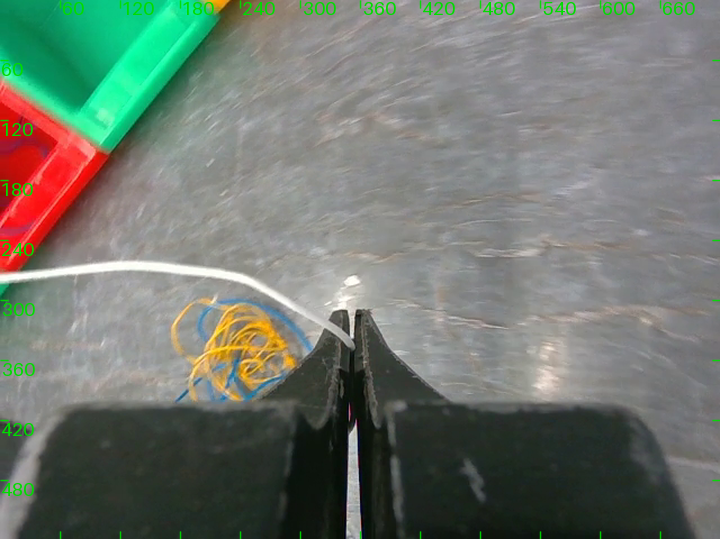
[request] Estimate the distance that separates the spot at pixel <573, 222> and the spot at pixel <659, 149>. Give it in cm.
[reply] 5.6 cm
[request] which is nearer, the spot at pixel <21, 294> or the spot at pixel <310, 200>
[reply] the spot at pixel <310, 200>
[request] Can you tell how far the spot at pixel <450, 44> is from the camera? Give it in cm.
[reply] 26.3 cm
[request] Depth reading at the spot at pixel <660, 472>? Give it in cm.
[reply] 3.1 cm
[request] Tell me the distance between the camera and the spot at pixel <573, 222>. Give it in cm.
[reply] 23.4 cm
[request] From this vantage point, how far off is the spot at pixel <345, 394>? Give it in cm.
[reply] 8.3 cm
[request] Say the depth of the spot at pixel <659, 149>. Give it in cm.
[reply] 22.5 cm
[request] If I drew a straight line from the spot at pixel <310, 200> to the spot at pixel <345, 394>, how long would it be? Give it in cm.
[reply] 21.1 cm
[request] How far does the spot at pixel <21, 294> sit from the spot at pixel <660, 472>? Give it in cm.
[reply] 43.3 cm
